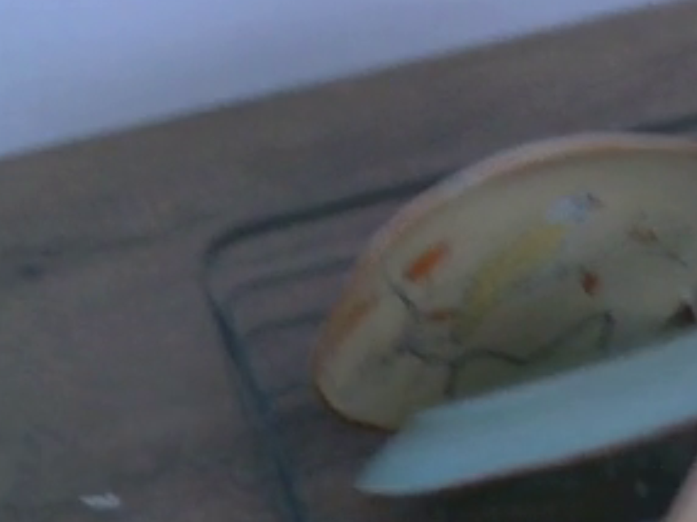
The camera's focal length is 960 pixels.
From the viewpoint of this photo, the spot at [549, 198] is 375 millimeters away.
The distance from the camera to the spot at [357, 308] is 384 millimeters.
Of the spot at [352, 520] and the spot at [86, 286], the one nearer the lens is the spot at [352, 520].
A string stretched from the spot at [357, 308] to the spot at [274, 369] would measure 131 millimeters.
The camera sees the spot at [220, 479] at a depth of 466 millimeters.
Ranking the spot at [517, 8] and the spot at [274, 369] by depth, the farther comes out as the spot at [517, 8].
